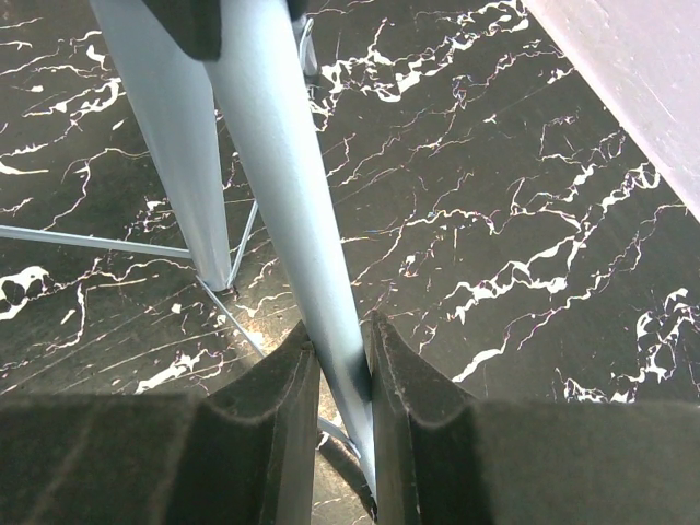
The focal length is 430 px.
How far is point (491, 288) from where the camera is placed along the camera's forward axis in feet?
1.133

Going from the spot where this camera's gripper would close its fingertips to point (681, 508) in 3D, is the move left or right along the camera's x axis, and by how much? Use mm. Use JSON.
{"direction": "right", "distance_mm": 24}

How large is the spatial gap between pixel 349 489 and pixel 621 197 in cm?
35.7

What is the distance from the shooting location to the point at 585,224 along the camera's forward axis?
15.17 inches

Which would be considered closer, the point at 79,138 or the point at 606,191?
the point at 79,138

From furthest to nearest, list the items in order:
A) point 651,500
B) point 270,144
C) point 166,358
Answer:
point 166,358 > point 270,144 > point 651,500

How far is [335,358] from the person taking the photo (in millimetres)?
116

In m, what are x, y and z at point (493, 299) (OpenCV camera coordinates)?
(0.115, 0.026, 0.343)

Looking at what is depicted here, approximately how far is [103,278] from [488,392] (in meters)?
0.283

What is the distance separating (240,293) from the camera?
0.297 m

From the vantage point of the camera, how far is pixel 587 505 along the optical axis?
0.094ft

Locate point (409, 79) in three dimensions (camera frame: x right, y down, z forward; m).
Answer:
(0.053, -0.168, 0.383)

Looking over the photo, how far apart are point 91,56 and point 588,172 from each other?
1.426 feet

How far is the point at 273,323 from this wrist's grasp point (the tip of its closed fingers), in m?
0.158

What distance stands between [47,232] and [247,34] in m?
0.284

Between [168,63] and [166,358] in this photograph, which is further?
[166,358]

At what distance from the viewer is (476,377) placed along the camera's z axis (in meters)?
0.322

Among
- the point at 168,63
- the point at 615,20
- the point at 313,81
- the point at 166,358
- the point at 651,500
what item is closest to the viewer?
the point at 651,500

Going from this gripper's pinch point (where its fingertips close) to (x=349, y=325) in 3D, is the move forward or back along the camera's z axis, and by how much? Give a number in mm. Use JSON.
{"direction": "back", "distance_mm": 39}

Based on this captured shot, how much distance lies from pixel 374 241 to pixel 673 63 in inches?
12.52

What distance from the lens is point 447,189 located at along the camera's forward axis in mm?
360

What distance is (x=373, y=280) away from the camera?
32.4cm

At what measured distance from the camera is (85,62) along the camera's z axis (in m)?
0.317

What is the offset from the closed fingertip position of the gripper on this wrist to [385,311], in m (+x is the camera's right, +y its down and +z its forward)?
(0.027, 0.013, 0.170)

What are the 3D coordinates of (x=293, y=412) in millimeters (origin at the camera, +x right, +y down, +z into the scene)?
(-9, 23, 67)

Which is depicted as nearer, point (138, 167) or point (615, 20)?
point (138, 167)

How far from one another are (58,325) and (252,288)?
0.121 m
